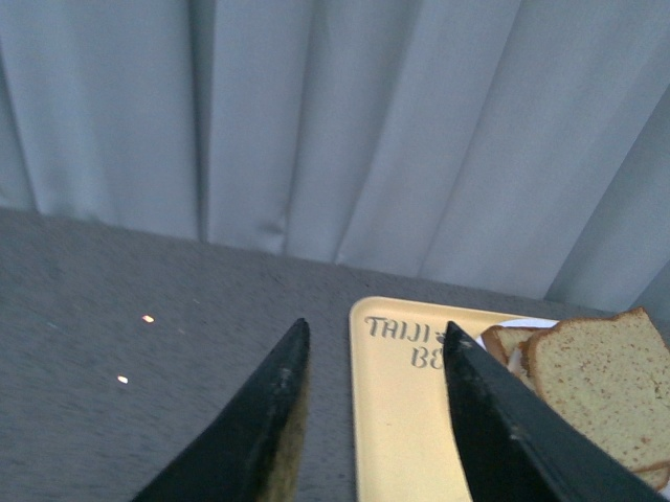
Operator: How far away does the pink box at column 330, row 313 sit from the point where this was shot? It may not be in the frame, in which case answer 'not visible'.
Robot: not visible
Operator: Guess how far pixel column 516, row 112 is from the lens.
Robot: 0.36 m.
Operator: distance from camera to the bread at column 607, row 378? It may not be in the frame, in which case answer 'not visible'.
Robot: 0.29 m.
Operator: Report the depth value at pixel column 292, row 299.
Robot: 0.41 m.
